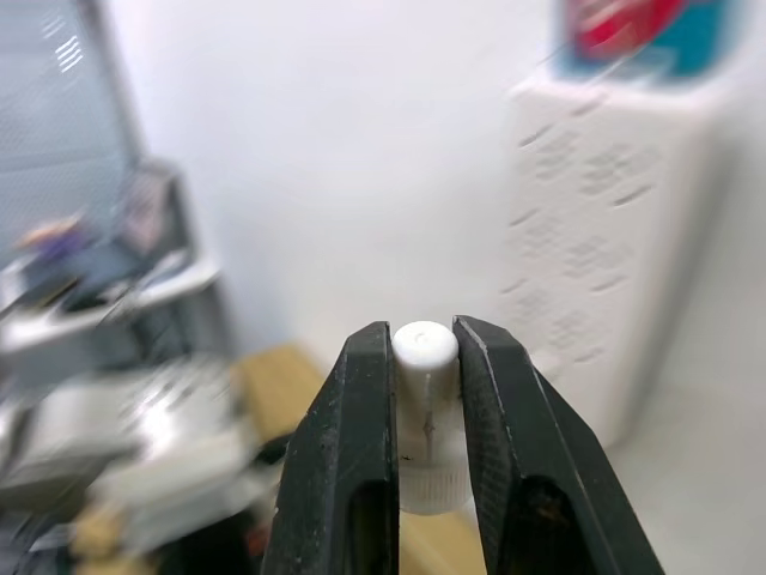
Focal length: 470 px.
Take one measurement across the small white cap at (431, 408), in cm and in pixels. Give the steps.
Real size ≈ 4.3 cm
Endpoints: (427, 321), (436, 513)
Apparent size = √((436 − 427)² + (513 − 321)²) = 192 px
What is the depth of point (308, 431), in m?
0.07
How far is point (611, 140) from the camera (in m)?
0.17
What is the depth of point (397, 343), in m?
0.09
